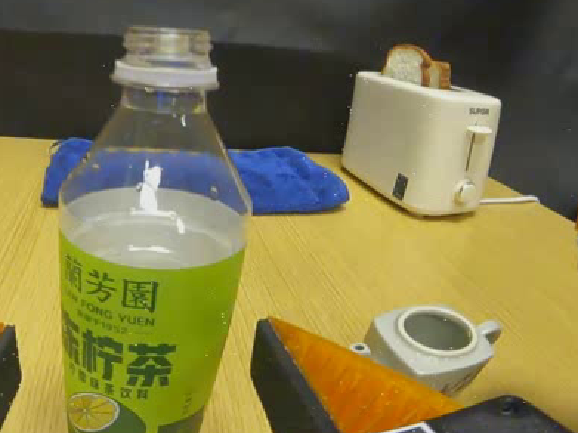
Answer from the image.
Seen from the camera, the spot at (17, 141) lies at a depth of 59.9 cm.
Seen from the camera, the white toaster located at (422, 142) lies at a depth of 51.8 cm.
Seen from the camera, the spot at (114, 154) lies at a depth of 11.9 cm.
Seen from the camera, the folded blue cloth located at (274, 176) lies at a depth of 55.9 cm.
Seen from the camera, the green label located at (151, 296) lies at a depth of 11.9 cm.
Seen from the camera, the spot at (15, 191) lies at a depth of 43.3 cm.
